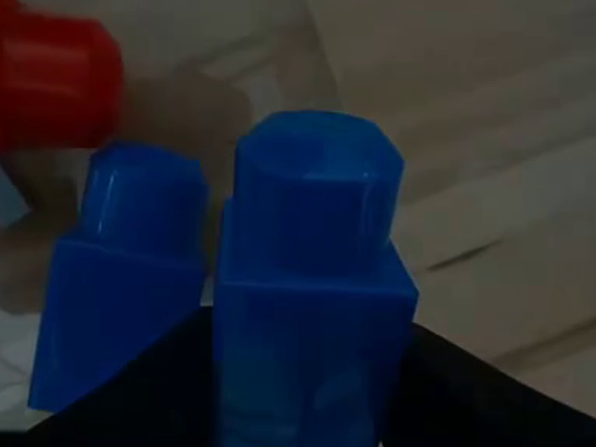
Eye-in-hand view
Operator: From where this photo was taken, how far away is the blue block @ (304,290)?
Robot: Somewhere near 78 mm.
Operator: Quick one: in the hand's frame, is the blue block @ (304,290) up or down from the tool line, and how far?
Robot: 22 mm up in the wrist view.
